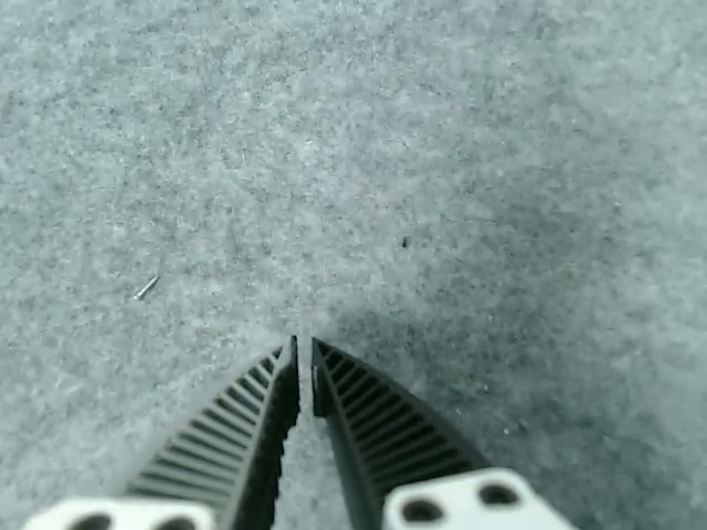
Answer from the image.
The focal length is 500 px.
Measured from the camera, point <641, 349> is 14.8 centimeters away.
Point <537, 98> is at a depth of 17.3 centimeters.
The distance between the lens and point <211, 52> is 19.1 centimeters.
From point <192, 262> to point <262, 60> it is 8.1 centimeters.
